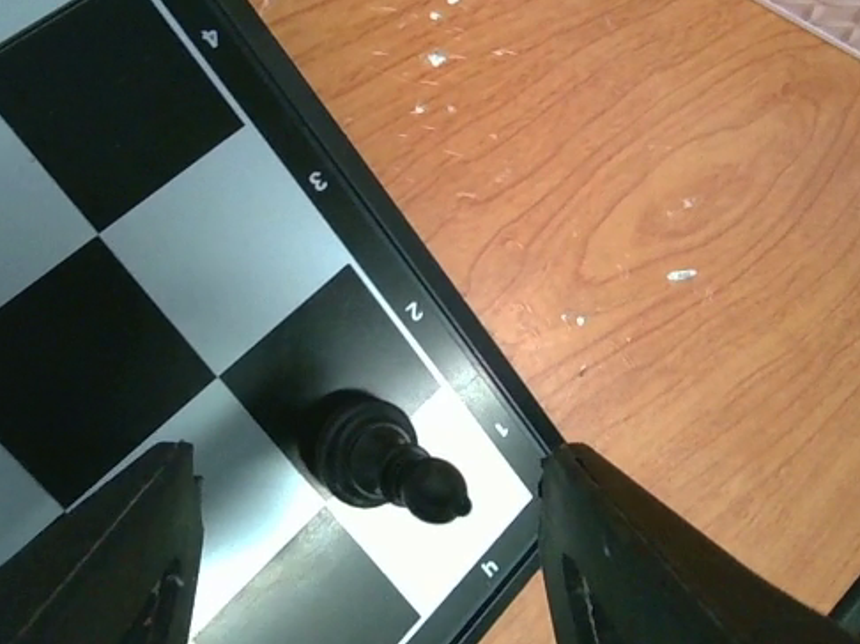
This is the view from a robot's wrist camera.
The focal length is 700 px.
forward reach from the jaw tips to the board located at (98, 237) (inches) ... 1.2
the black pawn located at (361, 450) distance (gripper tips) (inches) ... 1.0
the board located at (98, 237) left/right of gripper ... left
